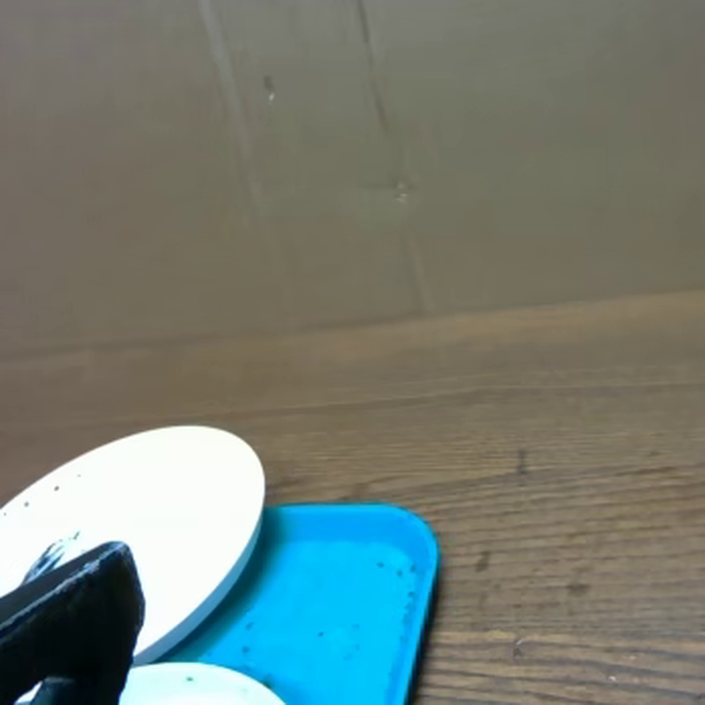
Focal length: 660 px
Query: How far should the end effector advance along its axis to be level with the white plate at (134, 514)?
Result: 0.25 m.
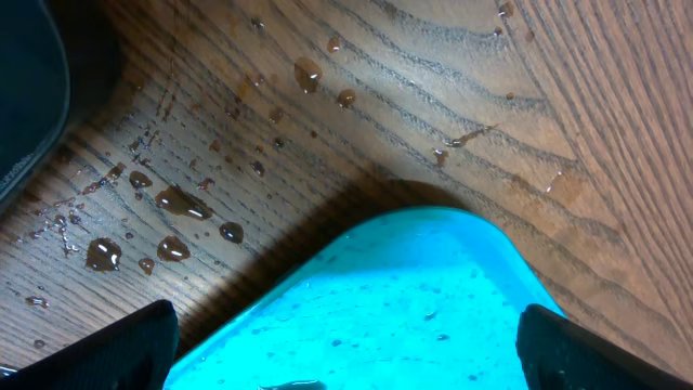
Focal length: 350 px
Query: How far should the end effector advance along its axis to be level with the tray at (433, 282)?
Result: 0.05 m.
